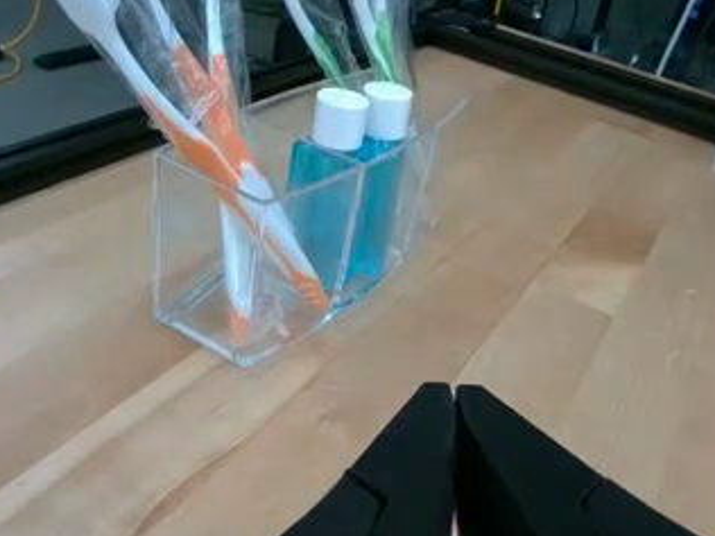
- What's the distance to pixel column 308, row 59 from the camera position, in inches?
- 23.5 in
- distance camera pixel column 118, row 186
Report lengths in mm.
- 409 mm
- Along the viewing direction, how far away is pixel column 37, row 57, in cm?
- 284.1 cm
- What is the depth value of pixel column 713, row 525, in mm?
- 270 mm
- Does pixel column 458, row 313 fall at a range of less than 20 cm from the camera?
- no
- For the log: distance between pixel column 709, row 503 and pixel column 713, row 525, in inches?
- 0.5 in
